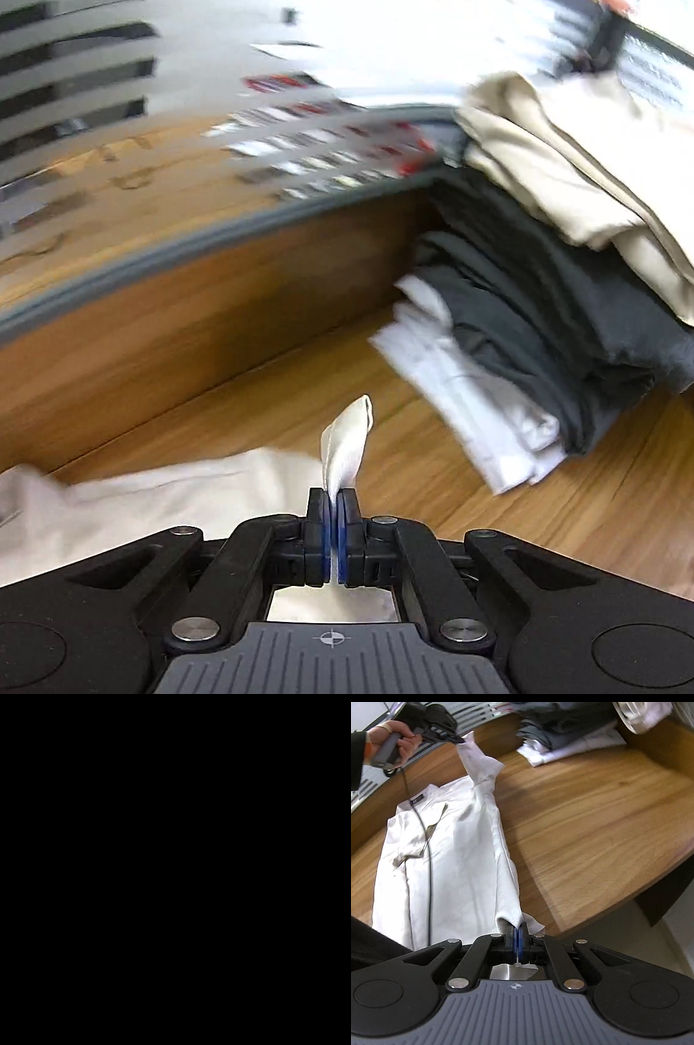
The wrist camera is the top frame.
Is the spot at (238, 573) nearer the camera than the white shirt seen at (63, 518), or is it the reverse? The spot at (238, 573)
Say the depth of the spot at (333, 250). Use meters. Around 0.343 m
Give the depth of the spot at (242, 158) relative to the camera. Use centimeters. Around 25.1 cm
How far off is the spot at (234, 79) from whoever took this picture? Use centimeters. Around 21.3 cm
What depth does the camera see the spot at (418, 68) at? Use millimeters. Around 282 mm
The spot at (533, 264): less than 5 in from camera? No
